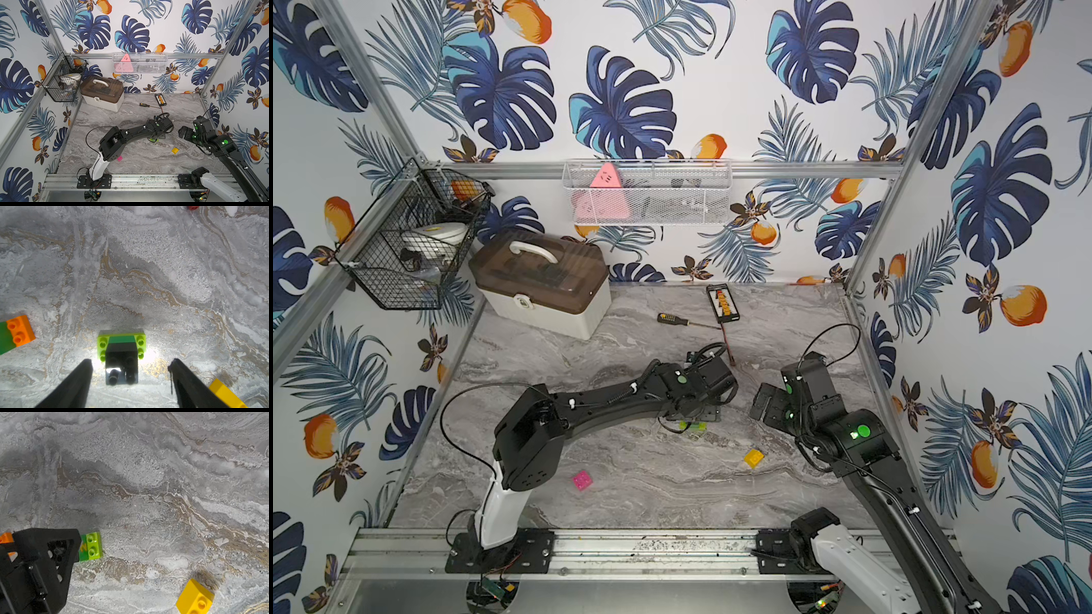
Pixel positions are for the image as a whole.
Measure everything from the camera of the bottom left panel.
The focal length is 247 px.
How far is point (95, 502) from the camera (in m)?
0.342
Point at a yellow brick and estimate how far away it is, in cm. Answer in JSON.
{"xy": [195, 603], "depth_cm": 26.0}
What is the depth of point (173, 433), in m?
0.321
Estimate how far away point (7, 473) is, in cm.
39.5
